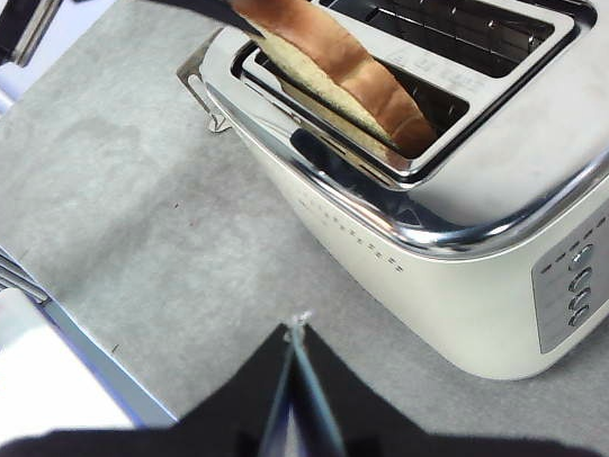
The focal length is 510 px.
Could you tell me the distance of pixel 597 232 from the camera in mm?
218

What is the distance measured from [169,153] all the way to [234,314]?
9.85 inches

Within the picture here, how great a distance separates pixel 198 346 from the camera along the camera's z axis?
0.44m

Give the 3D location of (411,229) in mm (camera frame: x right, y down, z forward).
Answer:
(42, 0, 198)

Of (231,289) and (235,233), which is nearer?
(231,289)

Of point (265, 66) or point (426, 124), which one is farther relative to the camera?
point (265, 66)

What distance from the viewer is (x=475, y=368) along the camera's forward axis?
0.30 meters

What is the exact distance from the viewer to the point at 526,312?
0.769ft

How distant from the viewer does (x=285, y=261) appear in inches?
17.64

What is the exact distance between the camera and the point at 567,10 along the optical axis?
0.753ft

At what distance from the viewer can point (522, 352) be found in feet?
0.90

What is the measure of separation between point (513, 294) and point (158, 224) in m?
0.41

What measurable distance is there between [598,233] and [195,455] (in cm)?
21.7

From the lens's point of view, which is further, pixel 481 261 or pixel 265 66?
pixel 265 66

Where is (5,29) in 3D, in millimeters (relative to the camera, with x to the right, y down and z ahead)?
(-140, -93, 238)

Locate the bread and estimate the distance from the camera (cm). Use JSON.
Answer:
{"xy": [328, 61], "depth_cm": 20.5}

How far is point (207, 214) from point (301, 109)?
0.935 feet

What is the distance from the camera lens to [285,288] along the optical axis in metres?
0.43
